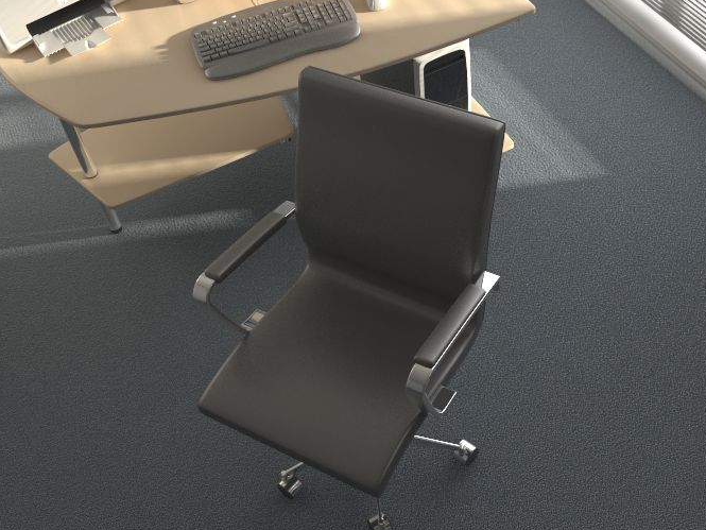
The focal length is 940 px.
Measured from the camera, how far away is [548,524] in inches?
97.4

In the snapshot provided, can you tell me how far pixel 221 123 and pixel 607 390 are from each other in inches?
60.0

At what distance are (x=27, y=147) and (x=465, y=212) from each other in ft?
7.33

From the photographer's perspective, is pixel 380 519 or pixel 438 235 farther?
pixel 380 519

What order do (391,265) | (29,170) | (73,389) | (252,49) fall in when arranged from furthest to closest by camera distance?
(29,170)
(73,389)
(252,49)
(391,265)

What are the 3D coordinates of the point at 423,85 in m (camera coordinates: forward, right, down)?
(2.93, 0.22, -0.56)

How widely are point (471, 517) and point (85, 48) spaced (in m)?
1.73

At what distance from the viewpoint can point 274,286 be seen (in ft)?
10.1

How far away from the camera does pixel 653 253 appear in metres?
3.00

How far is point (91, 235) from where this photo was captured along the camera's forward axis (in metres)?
3.32

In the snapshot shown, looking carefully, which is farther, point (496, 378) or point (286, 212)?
point (496, 378)

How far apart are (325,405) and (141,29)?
4.45 feet

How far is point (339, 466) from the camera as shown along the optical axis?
2.05 m

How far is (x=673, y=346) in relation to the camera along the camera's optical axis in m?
2.78

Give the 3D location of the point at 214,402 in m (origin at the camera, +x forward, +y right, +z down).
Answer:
(2.19, -0.32, 0.32)

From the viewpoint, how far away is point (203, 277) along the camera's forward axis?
2.11 meters

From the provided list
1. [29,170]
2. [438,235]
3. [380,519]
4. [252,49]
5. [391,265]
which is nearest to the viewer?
[438,235]

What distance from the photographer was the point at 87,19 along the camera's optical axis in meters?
2.87

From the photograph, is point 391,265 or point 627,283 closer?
point 391,265

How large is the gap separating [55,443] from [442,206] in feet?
4.78

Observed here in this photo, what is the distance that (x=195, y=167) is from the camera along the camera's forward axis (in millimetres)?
3070

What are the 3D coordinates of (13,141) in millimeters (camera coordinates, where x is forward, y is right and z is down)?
(3683, -1335, -484)

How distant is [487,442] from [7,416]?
1.45 m
